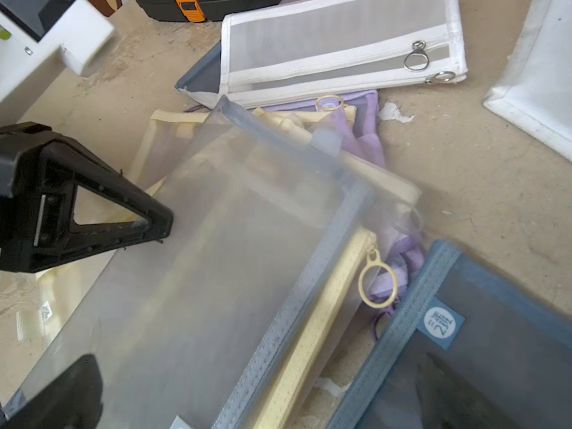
(1) Would the hand remain short of the pencil pouch seen at x=221, y=261 following a 24 cm forward move along its axis? Write 1 for yes and 0 for no.
Solution: 0
(2) How far must the arm move sideways so the gripper is aligned with the pencil pouch seen at x=221, y=261? Answer in centimeters. Reply in plain English.
Solution: Around 2.6 cm to the left.
